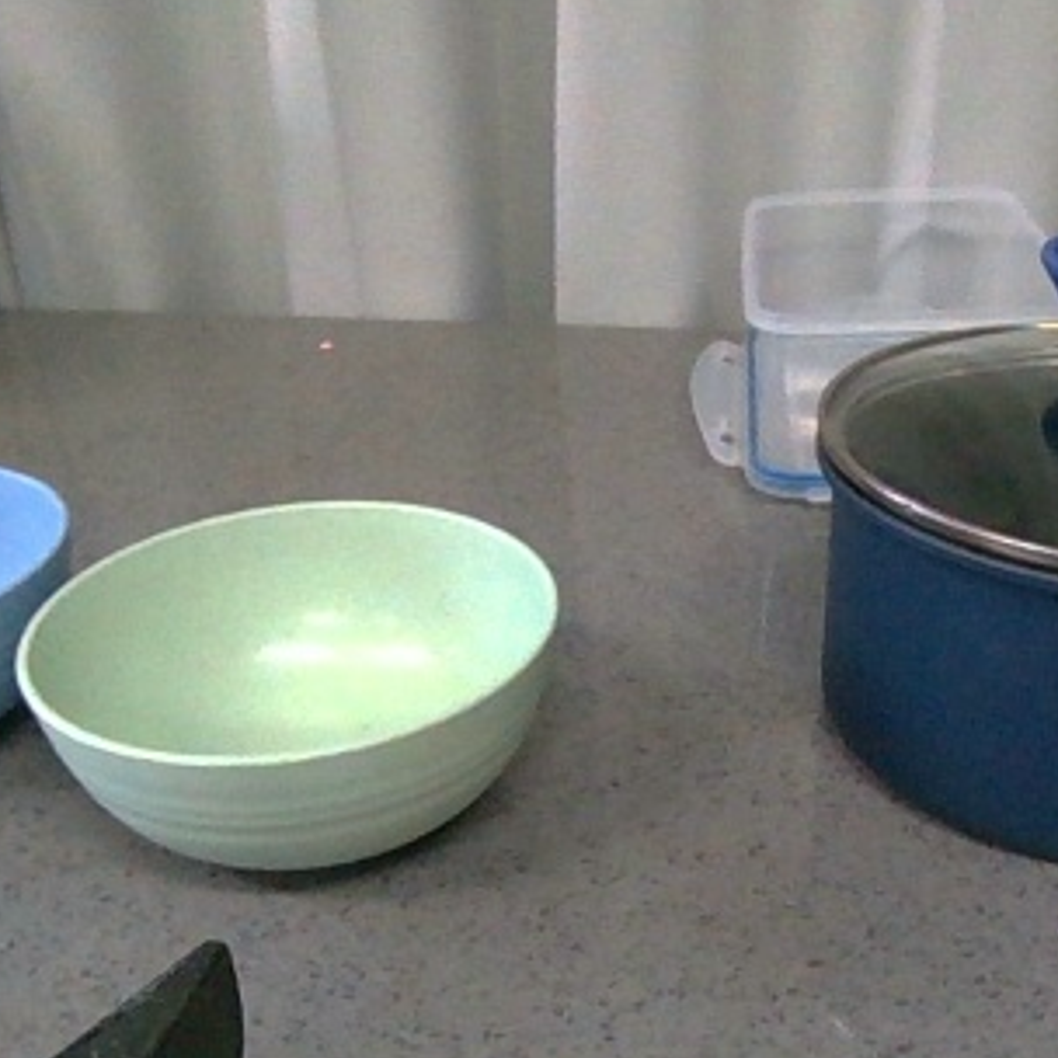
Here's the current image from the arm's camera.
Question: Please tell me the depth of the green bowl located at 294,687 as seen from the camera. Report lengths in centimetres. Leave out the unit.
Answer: 40.6

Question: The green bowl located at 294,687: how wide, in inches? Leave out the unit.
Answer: 4.8

